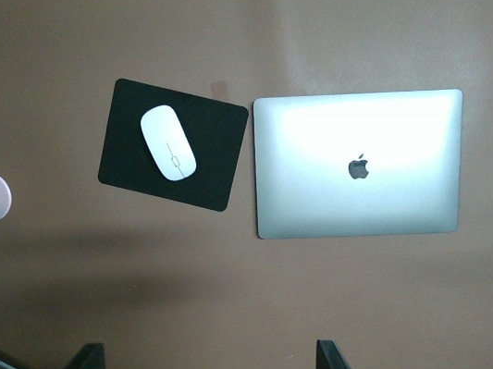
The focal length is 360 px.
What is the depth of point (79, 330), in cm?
59.2
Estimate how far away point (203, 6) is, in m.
0.514
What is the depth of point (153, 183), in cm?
55.2
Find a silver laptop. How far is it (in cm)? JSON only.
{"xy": [350, 164], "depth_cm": 52.9}
